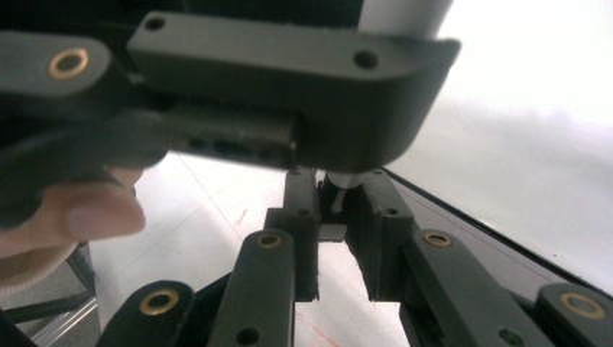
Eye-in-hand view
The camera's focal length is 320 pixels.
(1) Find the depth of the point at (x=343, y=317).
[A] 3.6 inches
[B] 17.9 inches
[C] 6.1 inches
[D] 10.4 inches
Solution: C
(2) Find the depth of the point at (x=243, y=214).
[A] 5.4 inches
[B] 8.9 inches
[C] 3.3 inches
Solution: B
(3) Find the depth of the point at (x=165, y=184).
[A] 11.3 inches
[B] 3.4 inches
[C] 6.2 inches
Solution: A
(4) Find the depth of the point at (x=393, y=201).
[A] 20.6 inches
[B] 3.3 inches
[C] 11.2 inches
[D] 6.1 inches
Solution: B
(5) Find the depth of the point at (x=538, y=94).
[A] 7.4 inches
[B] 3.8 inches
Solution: A
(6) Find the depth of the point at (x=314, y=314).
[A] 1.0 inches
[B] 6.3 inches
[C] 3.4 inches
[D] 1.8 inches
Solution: B
